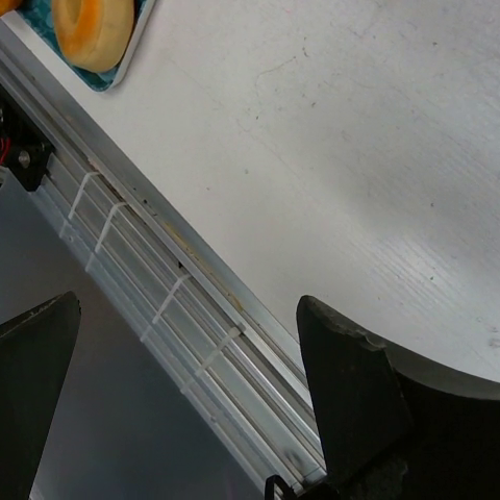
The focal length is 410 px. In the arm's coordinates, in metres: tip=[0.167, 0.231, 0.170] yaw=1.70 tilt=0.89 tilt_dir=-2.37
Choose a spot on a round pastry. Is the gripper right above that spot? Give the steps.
Round pastry: at (94, 28)
Spot straight below the gripper: (336, 241)
Gap right in the image ~ -0.168 m
Gap up in the image ~ 0.147 m
Image right, in the arm's axes = (cos(yaw), sin(yaw)) = (cos(1.70), sin(1.70)) = (-0.129, 0.992)
Image up, in the arm's axes = (-sin(yaw), cos(yaw)) = (-0.992, -0.129)
Move = gap right * image right + gap up * image up = -0.168 * (-0.129, 0.992) + 0.147 * (-0.992, -0.129) = (-0.124, -0.186) m
New position = tip + move = (0.167, 0.231) + (-0.124, -0.186) = (0.043, 0.045) m
Distance to move = sqrt((-0.124)**2 + (-0.186)**2) = 0.224 m
Lined up (within 0.02 m)? 0.224 >= 0.02, so no
